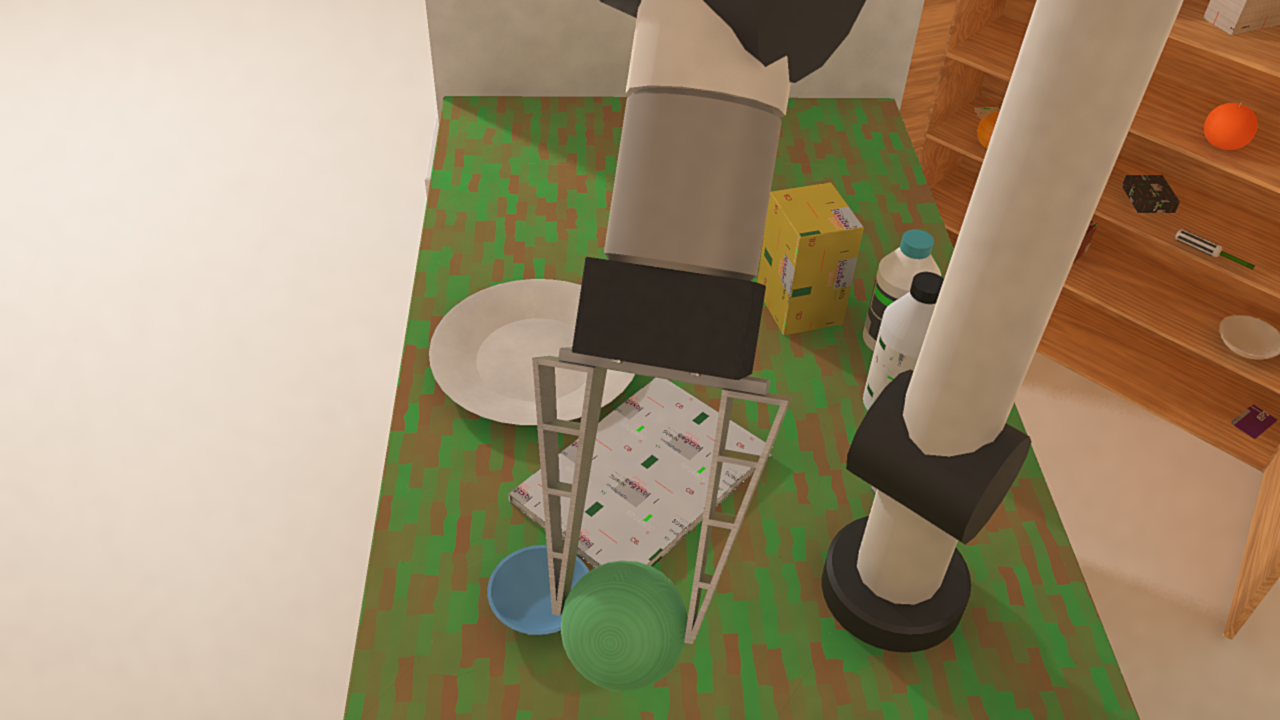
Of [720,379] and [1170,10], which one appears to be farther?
[1170,10]

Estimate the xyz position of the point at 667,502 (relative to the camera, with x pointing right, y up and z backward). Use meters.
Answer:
(0.024, -0.127, -0.975)

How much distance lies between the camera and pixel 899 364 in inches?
39.89

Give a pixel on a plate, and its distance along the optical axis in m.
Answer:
[504,346], 1.122 m

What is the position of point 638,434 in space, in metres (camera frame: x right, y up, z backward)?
(-0.001, -0.070, -1.032)

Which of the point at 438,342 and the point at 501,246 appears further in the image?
the point at 501,246

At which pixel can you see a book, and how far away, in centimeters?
[645, 476], 99.5 centimeters

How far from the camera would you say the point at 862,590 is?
88.7 centimetres

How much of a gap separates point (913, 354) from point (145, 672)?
1.338 metres

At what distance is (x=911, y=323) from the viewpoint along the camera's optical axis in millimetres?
989

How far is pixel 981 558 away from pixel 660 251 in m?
0.625

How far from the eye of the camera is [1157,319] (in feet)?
6.898

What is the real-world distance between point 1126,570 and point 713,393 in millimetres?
1176

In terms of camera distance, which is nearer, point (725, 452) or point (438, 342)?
point (725, 452)

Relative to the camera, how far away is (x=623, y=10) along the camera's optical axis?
19.34 inches

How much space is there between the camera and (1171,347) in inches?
91.12

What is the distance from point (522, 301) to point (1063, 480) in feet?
4.298

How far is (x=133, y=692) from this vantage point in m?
1.687

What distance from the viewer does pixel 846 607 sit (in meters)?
0.880
